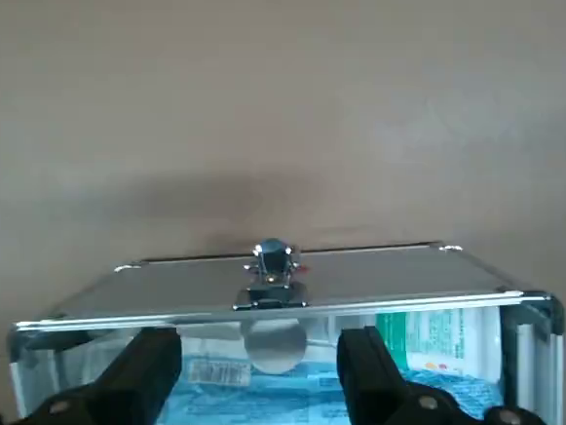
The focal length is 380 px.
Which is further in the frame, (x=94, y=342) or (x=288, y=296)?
(x=94, y=342)

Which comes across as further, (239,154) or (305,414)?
(239,154)

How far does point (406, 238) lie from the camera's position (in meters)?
0.28

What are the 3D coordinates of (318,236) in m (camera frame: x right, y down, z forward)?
(0.026, 0.018, 0.280)

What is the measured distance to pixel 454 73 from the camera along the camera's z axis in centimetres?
26.1

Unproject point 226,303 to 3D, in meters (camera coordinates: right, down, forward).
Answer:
(-0.026, 0.042, 0.175)

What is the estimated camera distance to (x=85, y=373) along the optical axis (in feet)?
0.64

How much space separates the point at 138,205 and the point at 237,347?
5.47 inches

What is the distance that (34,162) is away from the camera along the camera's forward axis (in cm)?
28.6

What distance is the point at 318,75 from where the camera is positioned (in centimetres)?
26.7

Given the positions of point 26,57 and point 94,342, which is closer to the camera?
point 94,342

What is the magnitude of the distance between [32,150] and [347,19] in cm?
25.1

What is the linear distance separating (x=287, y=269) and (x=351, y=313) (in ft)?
0.12

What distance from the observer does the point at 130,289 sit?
0.22 meters

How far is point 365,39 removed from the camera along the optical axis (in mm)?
262

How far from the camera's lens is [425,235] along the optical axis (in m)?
0.28

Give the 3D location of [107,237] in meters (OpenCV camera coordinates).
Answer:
(-0.135, 0.019, 0.290)

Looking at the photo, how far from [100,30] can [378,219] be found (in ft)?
0.80

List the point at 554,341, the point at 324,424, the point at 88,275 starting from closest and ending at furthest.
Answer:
the point at 554,341 → the point at 324,424 → the point at 88,275

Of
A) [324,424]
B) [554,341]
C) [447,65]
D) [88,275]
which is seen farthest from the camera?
[88,275]

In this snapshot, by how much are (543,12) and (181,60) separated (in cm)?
25.0

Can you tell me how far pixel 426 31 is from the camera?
0.849ft
